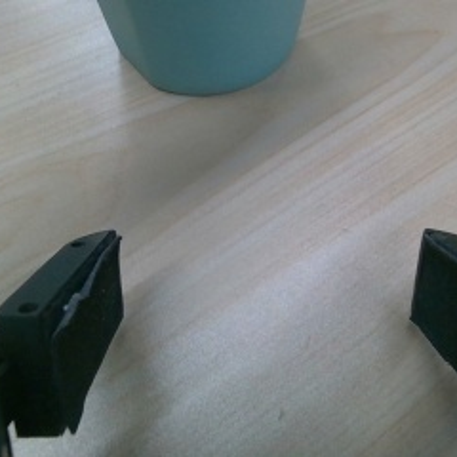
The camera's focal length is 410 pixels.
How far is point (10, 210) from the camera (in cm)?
12.8
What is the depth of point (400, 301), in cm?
11.0
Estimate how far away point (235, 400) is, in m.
0.10
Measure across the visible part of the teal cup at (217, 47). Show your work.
Real span ~ 6.4 cm
Endpoints: (119, 47), (292, 47)
Span in the image = 292 - 119 = 173 px
